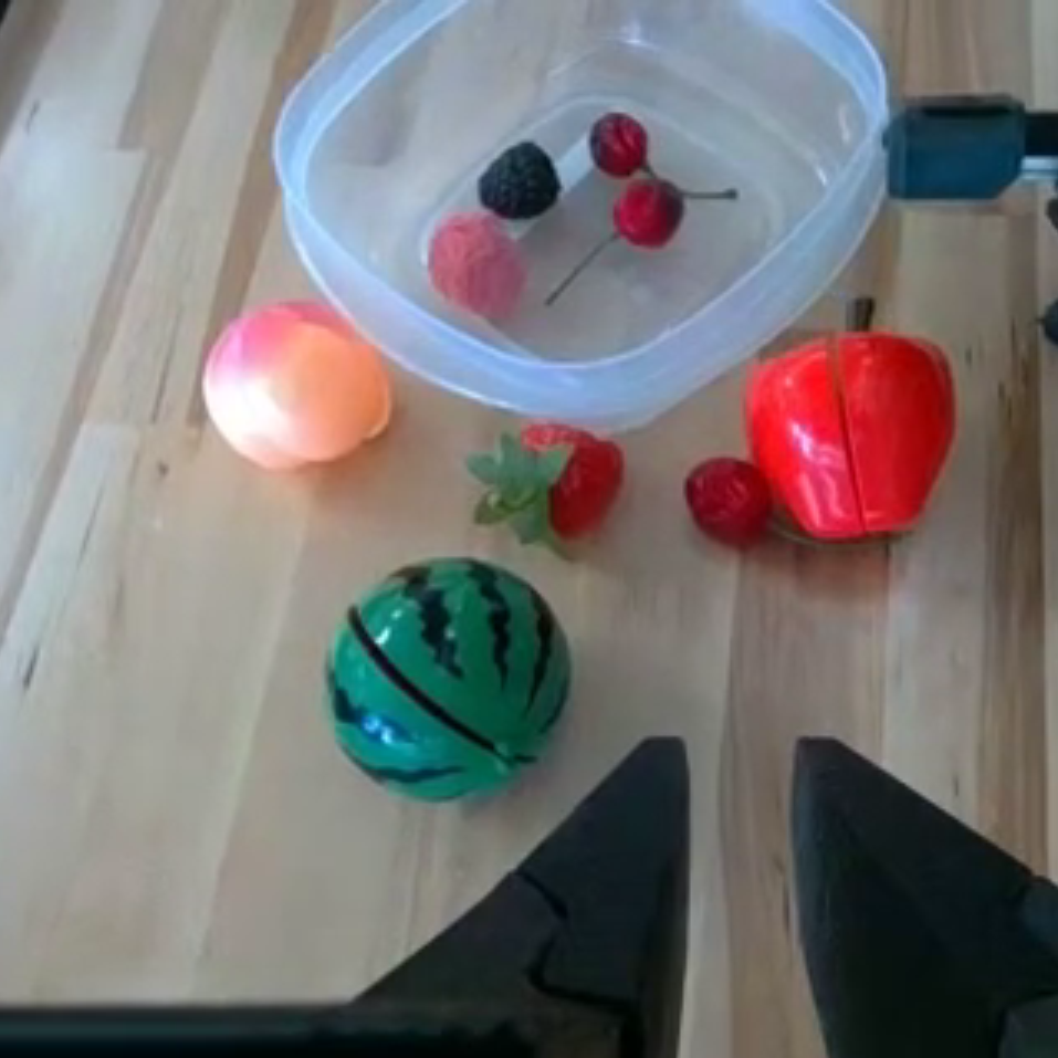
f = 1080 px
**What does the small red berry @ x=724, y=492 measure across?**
0.9 in

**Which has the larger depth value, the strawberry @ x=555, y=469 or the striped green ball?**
the strawberry

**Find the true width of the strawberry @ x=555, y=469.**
1.5 in

